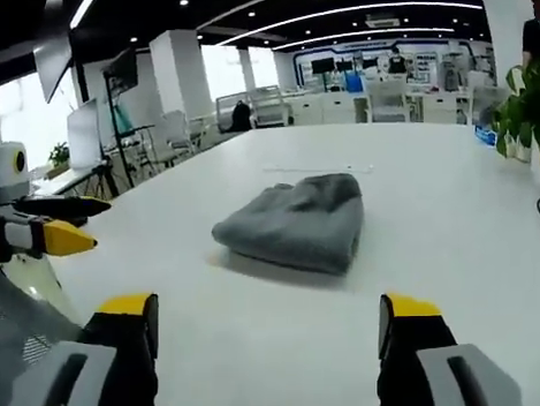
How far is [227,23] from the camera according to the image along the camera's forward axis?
14.429 ft

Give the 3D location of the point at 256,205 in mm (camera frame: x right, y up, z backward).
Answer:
(-21, -4, -382)

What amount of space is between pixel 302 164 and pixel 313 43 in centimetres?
678.9

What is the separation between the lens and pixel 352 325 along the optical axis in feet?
0.691

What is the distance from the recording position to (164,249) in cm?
39.6

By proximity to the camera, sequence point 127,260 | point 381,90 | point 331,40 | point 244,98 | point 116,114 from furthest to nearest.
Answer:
point 331,40 > point 244,98 > point 381,90 > point 116,114 > point 127,260

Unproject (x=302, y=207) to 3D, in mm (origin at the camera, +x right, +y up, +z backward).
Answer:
(46, -6, -348)

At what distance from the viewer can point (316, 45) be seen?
5750 mm

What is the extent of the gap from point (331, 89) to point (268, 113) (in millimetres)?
3439

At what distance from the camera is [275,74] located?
235.27 inches

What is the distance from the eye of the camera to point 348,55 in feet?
18.082

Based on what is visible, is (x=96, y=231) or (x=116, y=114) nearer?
(x=96, y=231)

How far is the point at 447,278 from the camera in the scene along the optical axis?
0.221 m

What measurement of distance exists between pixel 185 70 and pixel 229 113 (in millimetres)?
1933

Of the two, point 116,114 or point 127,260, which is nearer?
point 127,260

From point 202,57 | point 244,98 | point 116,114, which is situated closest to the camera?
point 116,114

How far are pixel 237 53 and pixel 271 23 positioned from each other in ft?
4.477

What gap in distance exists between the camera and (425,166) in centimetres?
49.8

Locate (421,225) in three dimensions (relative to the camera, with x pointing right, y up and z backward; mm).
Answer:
(233, -37, -321)

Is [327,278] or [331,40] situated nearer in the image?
[327,278]

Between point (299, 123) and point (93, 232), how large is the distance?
2.834 meters

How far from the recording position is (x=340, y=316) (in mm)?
225

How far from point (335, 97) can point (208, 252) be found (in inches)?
108.36
